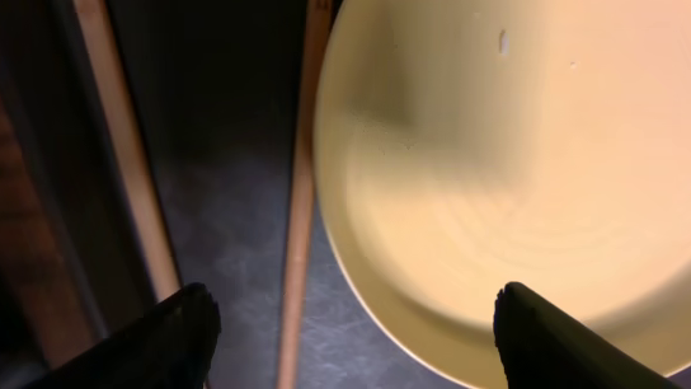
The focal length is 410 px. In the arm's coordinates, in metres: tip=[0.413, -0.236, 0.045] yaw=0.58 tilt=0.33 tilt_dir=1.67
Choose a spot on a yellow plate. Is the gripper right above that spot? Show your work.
Yellow plate: at (534, 111)
Spot straight below the gripper: (328, 249)
Error right in the image ≈ 0.069 m
Error up in the image ≈ 0.043 m
Image right, in the arm's axes = (cos(yaw), sin(yaw)) = (cos(0.58), sin(0.58)) = (0.836, 0.548)
Image up, in the arm's axes = (-sin(yaw), cos(yaw)) = (-0.548, 0.836)
Move = error right · image right + error up · image up = 0.069 · (0.836, 0.548) + 0.043 · (-0.548, 0.836) = (0.034, 0.074) m
Target = tip + move = (0.413, -0.236) + (0.034, 0.074) = (0.447, -0.162) m
Distance to move = √(0.034² + 0.074²) = 0.081 m
Lined up (within 0.02 m)? 0.081 ≥ 0.02, so no
